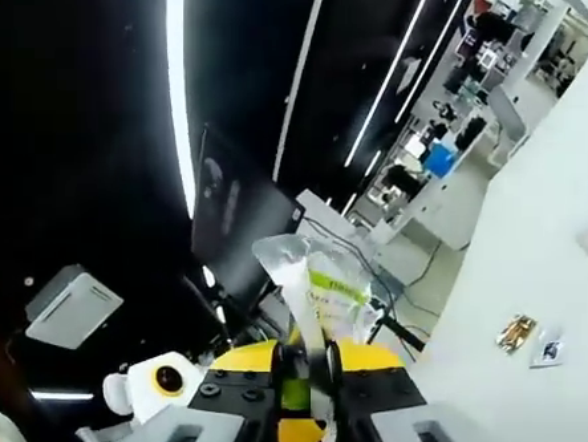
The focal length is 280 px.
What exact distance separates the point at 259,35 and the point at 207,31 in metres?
0.57

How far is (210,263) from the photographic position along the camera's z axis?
104.9cm

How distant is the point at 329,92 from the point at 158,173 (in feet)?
8.39

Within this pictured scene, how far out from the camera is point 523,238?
46.4cm

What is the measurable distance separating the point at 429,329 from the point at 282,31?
313.1 cm

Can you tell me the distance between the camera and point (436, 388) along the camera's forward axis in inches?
15.96

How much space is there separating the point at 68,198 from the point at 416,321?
11.318ft

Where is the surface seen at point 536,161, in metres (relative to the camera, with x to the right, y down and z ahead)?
(0.724, -0.179, 0.591)

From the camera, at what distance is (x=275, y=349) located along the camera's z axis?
10.0cm

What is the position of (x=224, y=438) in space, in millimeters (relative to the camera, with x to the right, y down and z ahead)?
(-18, 54, 52)

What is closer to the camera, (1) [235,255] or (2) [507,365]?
(2) [507,365]

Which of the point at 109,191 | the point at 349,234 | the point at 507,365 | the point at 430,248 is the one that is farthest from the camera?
the point at 349,234

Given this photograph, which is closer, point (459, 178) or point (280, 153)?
point (459, 178)

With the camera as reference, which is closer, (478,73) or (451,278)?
(451,278)

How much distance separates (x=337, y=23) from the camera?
2.69m

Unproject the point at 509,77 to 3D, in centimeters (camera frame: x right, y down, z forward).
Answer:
(221.7, -150.0, 199.0)

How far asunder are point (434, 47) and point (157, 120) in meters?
5.51

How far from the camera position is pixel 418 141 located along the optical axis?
16.850ft

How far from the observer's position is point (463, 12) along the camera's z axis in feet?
12.36

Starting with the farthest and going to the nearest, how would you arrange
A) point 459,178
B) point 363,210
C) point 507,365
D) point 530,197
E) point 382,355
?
point 363,210, point 459,178, point 530,197, point 507,365, point 382,355

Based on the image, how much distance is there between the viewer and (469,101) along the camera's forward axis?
4212mm

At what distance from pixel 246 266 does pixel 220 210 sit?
0.19 m

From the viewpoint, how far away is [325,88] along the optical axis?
11.574ft
